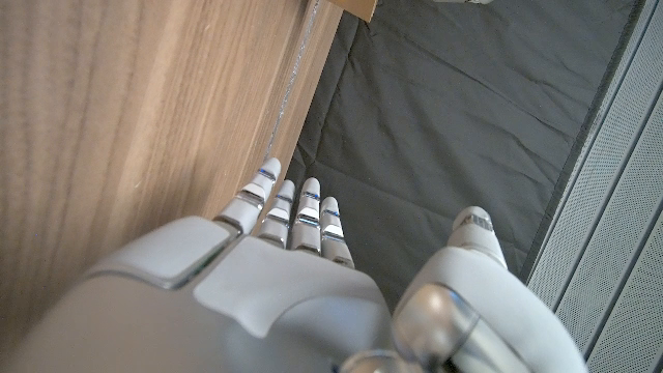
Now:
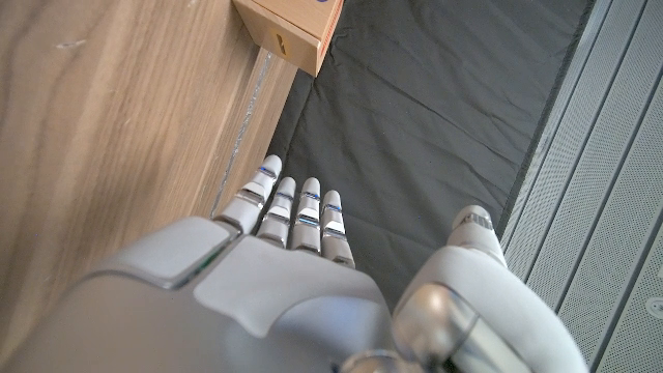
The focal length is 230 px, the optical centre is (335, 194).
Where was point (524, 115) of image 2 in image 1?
[581, 81]
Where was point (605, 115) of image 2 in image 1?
out of view
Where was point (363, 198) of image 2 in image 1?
[399, 174]
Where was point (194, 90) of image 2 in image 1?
[258, 22]
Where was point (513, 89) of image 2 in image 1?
[568, 52]
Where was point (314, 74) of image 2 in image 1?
[368, 17]
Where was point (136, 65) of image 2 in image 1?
out of view
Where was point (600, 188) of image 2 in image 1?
out of view
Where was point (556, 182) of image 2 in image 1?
[611, 163]
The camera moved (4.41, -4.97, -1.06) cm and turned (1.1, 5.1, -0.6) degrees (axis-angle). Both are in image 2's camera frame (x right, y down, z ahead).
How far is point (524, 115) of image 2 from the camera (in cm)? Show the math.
Match in image 1: (581, 81)
Lens distortion: small, but non-square pixels can throw off triangulation
Estimated depth ≈ 78.0 cm
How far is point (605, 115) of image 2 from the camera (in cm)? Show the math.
Match in image 1: out of view, so can't triangulate
Estimated depth ≈ 133.1 cm
